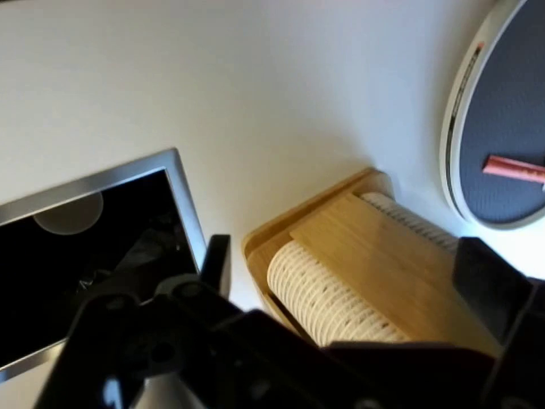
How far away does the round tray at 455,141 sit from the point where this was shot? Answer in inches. About 22.7 in
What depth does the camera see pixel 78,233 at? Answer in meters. About 0.408 m
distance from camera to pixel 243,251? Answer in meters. About 0.508 m
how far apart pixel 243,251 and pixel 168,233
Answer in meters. About 0.098 m
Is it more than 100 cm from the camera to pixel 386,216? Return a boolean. False
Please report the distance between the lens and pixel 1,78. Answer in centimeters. About 32.5 cm
